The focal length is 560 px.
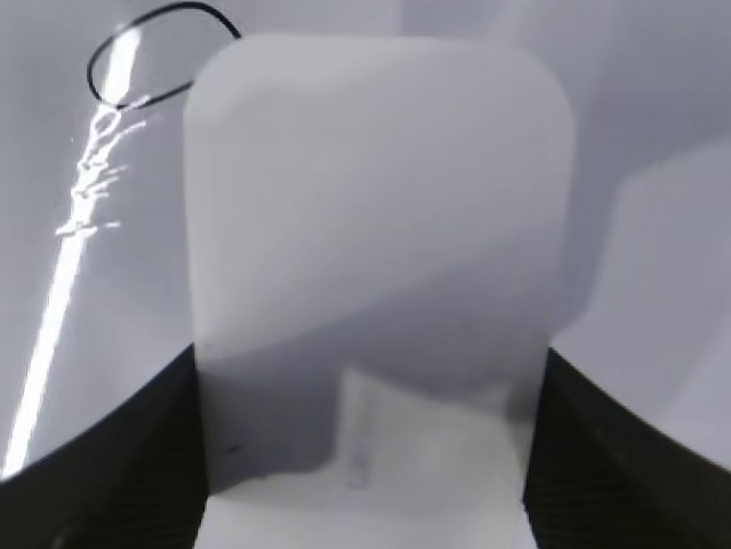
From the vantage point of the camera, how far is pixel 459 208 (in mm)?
89

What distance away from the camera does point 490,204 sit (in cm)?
8.9

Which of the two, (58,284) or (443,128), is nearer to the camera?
(443,128)

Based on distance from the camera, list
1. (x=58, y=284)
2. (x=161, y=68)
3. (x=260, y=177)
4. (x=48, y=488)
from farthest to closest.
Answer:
(x=58, y=284), (x=161, y=68), (x=260, y=177), (x=48, y=488)

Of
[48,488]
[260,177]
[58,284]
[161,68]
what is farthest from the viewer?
[58,284]

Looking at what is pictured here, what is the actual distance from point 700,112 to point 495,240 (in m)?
0.12

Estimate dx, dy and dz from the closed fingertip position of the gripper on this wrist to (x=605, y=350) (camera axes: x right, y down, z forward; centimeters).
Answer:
(8.2, 0.7, 7.0)

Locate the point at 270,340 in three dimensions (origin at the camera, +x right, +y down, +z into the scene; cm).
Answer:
(-1.7, 1.5, 9.6)

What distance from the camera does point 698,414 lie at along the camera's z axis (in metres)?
0.19

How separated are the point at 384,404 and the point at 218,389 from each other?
1.16 inches

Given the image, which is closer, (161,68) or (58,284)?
(161,68)

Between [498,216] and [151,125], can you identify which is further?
[151,125]

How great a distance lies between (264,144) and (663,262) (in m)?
0.15

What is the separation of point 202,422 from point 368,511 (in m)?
0.04

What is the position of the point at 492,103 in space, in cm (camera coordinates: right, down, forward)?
(1.9, -2.3, 8.6)

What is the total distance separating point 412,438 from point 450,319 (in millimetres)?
24

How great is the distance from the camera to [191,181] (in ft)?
0.29

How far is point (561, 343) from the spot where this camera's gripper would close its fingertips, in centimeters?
9.9

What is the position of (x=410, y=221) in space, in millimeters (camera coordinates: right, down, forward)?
(7, -5, 90)

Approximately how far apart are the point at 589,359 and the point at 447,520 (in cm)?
10.7

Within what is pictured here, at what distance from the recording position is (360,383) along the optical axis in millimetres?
98

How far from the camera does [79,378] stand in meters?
0.23

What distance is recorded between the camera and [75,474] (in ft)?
0.23

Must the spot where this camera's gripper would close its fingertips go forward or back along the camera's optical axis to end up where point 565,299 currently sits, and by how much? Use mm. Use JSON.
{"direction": "forward", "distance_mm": 68}

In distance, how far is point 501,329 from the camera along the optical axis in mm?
96

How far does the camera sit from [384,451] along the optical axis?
10.1 cm

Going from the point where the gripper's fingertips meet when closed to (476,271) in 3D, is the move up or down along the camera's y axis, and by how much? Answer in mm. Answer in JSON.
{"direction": "up", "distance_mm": 22}
